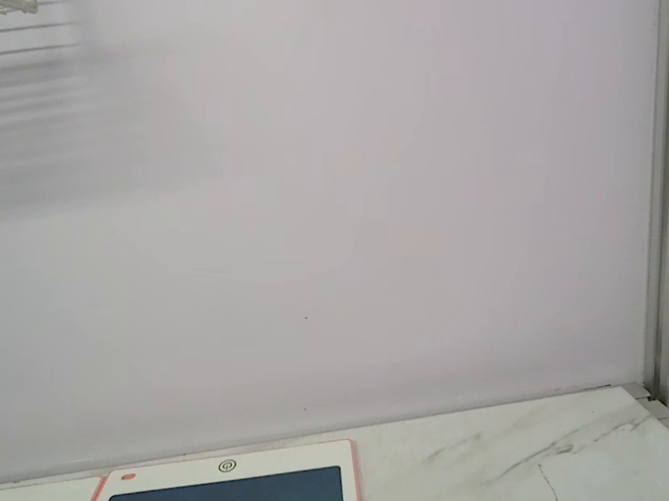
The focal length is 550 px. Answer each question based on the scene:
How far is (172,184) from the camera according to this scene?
0.423 metres

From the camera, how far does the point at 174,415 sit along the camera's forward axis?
463mm

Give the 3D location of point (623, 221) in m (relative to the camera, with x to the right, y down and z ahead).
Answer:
(0.241, -0.022, 0.462)

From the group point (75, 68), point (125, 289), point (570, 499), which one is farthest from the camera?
point (125, 289)

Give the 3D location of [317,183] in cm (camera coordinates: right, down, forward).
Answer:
(-1.4, -4.9, 43.2)

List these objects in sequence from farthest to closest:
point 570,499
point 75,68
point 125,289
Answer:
point 125,289
point 75,68
point 570,499

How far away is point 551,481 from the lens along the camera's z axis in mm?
365

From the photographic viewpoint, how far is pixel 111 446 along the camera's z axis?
18.26 inches

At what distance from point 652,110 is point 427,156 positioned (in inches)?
7.16

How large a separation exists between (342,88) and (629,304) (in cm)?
30.2

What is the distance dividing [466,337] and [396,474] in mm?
135

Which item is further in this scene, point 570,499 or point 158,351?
point 158,351

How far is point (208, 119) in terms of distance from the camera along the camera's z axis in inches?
16.32

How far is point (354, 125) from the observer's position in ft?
1.394

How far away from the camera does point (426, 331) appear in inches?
18.41

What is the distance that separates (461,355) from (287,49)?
27.4 cm

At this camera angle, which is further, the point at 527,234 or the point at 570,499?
the point at 527,234

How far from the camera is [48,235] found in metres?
0.423

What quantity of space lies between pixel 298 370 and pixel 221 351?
0.220ft

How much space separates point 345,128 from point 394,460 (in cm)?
23.7

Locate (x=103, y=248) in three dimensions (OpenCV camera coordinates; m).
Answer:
(-0.183, -0.001, 0.429)

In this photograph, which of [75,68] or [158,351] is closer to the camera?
[75,68]

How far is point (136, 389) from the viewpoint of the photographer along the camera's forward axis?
45.6 centimetres
